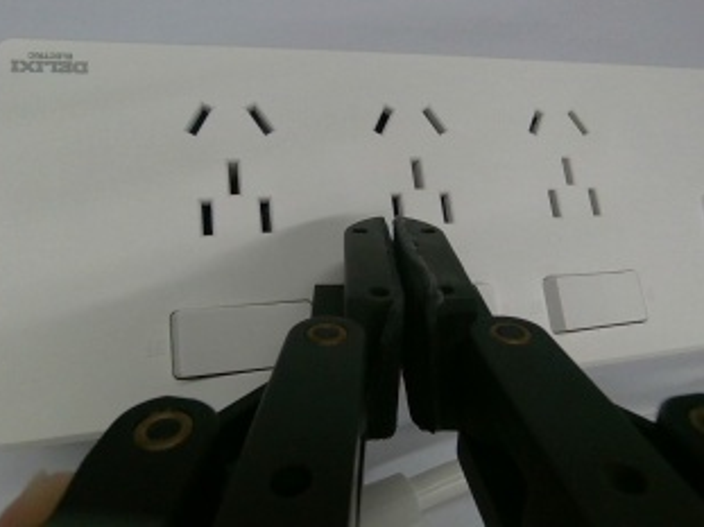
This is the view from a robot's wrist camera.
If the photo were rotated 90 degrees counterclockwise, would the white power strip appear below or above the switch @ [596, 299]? below
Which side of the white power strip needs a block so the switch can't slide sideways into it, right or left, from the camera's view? right
